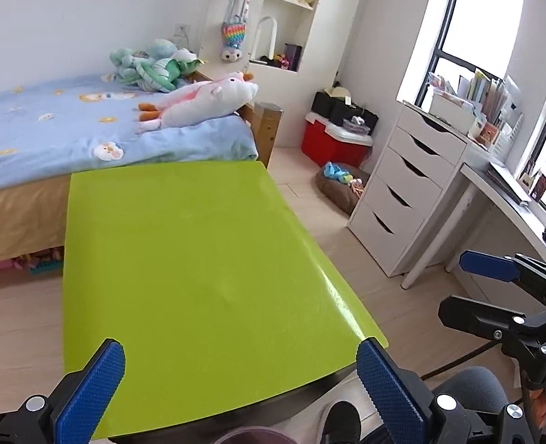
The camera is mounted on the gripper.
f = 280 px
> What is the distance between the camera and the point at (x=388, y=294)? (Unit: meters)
approx. 1.094 meters
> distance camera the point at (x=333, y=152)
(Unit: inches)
approx. 70.4 inches
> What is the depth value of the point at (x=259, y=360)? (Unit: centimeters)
approx. 33.1 centimeters
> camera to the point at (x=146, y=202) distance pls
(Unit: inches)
approx. 20.7 inches
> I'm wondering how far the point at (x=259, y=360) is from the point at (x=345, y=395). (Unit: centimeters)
approx. 53.3 centimeters
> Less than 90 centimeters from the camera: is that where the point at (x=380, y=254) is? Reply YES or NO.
NO
